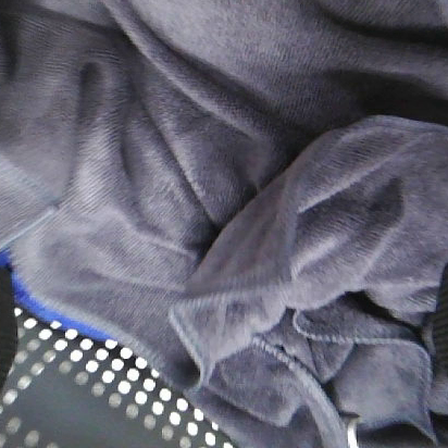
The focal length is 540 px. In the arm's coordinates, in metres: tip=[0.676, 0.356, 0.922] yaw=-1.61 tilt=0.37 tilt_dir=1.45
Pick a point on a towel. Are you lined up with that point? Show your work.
Towel: at (260, 144)
Spot straight below the gripper: (294, 197)
Error right in the picture ≈ -0.023 m
Error up in the picture ≈ 0.006 m
Picture right, in the arm's axes = (cos(yaw), sin(yaw)) = (cos(-1.61), sin(-1.61)) = (-0.039, -0.999)
Picture up, in the arm's axes = (-sin(yaw), cos(yaw)) = (0.999, -0.039)
Move = error right * picture right + error up * picture up = -0.023 * (-0.039, -0.999) + 0.006 * (0.999, -0.039) = (0.007, 0.023) m
Goal = tip + move = (0.676, 0.356) + (0.007, 0.023) = (0.683, 0.379) m
Distance to move = sqrt(0.007^2 + 0.023^2) = 0.024 m
Lined up (within 0.02 m)? 0.024 >= 0.02, so no
